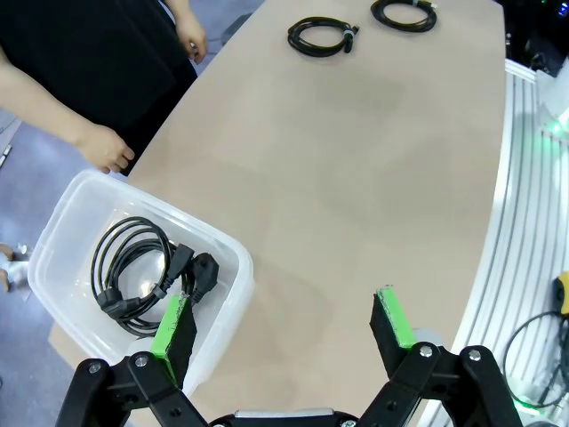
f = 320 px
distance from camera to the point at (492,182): 0.433 m
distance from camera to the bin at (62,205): 0.416 m
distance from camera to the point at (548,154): 0.576 m
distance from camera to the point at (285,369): 0.390 m
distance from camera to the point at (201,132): 0.559 m
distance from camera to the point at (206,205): 0.499 m
